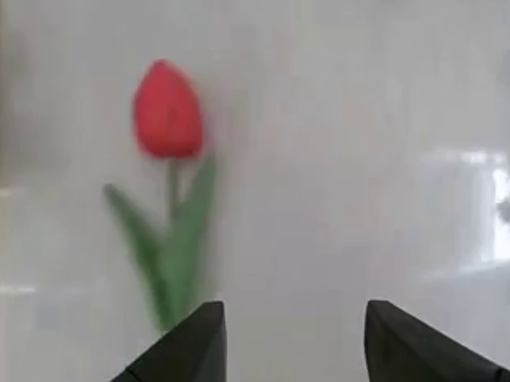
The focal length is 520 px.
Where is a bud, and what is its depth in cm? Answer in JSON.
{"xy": [168, 111], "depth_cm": 24.5}
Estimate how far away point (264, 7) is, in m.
0.272
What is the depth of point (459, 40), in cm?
25.3
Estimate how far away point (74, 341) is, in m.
0.279
